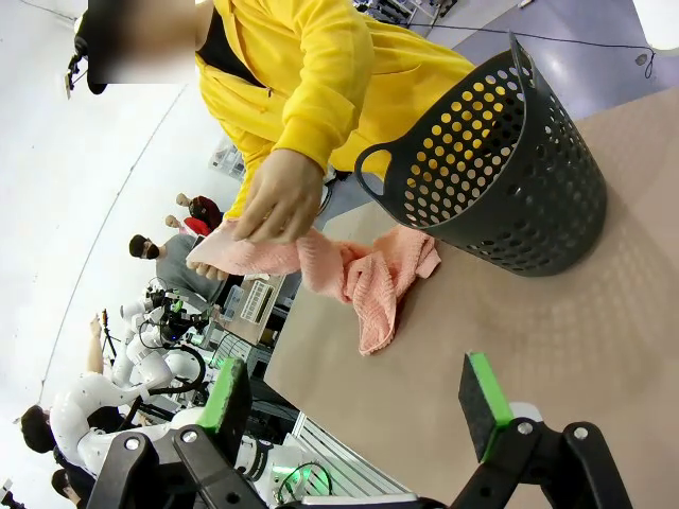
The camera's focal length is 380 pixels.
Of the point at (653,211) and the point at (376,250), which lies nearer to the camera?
the point at (653,211)

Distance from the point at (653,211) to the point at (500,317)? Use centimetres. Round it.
26cm

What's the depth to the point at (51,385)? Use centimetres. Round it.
363cm

